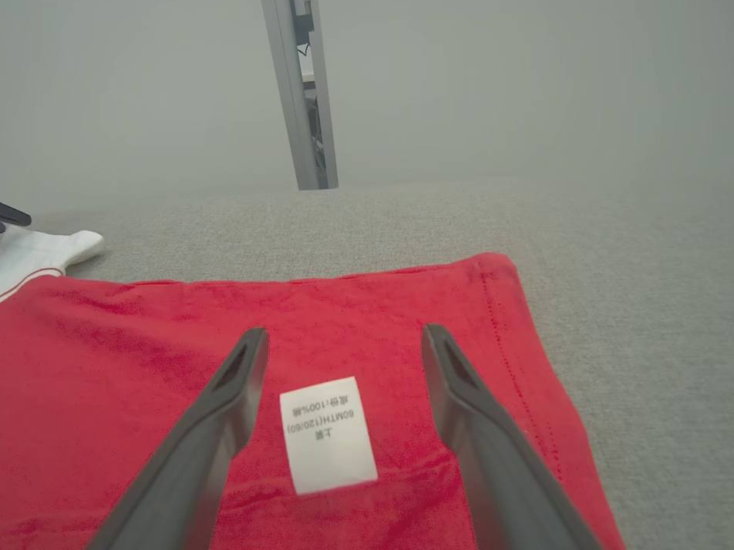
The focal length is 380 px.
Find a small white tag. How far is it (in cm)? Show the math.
Pixel: (327, 439)
Endpoints: (315, 385), (337, 487)
Apparent span = √((337 − 315)² + (487 − 385)²) = 104 px
Real span ≈ 3.0 cm
Distance = focal length × real span / apparent span = 380 × 3.0 / 104 = 11.0 cm
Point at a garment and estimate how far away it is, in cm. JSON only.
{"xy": [18, 400], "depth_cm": 16.8}
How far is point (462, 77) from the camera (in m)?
0.520
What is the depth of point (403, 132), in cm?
57.6
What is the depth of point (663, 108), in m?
0.510
